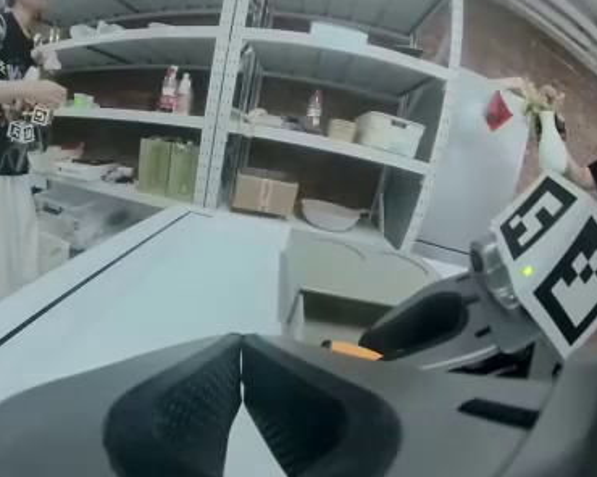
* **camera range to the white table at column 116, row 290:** 214 millimeters
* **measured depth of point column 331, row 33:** 849 millimeters
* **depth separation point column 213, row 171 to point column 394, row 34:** 267 millimeters
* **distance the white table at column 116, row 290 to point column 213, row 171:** 936 millimeters
